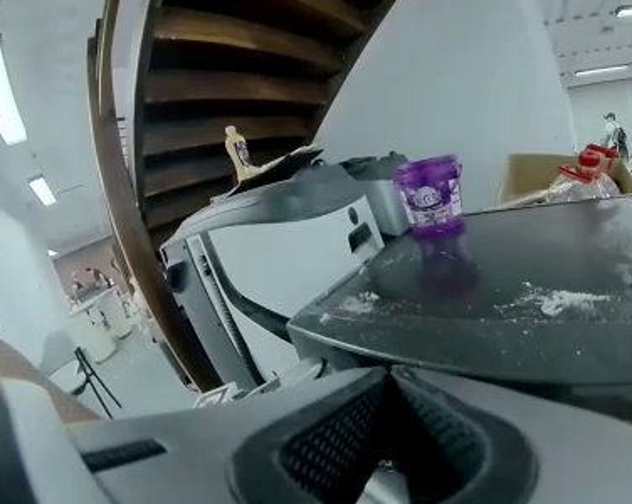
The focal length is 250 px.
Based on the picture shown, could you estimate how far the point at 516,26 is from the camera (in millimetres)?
792

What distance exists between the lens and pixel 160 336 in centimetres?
171.8

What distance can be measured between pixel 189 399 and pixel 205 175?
5.118ft

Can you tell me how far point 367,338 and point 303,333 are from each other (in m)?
0.102

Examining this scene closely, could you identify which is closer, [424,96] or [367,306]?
[367,306]

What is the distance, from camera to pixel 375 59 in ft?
4.474

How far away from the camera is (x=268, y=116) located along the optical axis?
164.5cm

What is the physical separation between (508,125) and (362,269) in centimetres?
133.0

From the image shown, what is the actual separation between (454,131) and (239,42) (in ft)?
4.031

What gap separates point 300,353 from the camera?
0.363 meters

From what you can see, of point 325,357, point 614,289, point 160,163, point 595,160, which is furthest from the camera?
point 160,163

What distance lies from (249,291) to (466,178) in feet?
4.480

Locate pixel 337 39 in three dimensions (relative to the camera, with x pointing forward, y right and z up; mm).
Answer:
(1332, 52, 1330)

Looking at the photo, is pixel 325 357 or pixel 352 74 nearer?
pixel 325 357

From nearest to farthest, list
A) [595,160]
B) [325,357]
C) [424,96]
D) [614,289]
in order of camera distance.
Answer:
[614,289], [325,357], [595,160], [424,96]

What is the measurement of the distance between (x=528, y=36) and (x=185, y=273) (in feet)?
6.284

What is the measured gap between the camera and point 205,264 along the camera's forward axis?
2.319ft

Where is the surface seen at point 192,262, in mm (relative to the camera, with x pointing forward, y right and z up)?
(744, -357, -32)

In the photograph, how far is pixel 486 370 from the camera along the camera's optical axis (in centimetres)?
15.8

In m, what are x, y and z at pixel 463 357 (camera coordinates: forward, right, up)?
(0.183, 0.120, -0.092)

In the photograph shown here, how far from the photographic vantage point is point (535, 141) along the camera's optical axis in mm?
986

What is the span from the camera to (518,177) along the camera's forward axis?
80.8 cm
